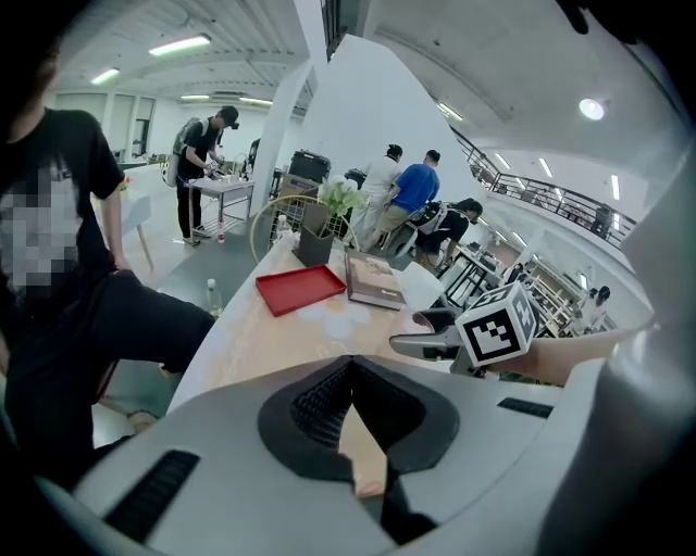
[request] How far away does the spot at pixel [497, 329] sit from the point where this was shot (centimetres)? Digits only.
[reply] 13.1
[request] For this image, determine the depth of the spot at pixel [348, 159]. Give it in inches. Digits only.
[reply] 96.9
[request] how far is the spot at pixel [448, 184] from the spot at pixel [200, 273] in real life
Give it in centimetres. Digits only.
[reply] 410.8
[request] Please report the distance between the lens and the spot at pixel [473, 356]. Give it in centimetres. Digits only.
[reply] 15.0
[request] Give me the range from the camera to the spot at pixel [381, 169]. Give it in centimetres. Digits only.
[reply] 197.2
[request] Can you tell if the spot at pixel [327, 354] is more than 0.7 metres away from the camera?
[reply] no
